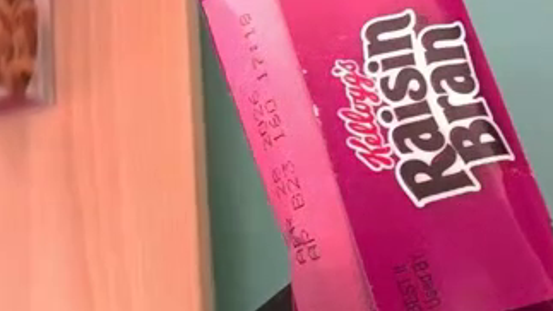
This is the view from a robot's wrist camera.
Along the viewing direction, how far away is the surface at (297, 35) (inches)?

3.3 in

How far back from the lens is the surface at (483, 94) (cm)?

7.8 cm

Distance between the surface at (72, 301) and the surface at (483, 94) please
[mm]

238 mm

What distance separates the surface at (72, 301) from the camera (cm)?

26.8 cm

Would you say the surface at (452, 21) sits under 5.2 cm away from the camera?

No

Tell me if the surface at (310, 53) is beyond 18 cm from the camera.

No

